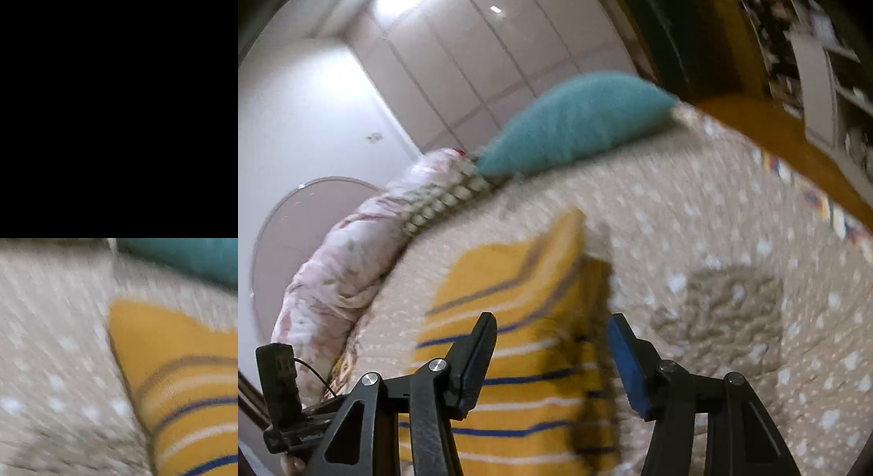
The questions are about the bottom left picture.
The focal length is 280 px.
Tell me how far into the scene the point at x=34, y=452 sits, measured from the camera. 19.4cm.
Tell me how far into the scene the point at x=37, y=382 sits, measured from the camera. 24.9cm.
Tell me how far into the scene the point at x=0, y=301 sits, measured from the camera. 34.4cm.
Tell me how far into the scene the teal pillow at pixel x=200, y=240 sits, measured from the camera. 49.2cm.
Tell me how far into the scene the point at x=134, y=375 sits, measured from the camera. 23.5cm.
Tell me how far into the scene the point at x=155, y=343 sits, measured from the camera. 23.8cm.
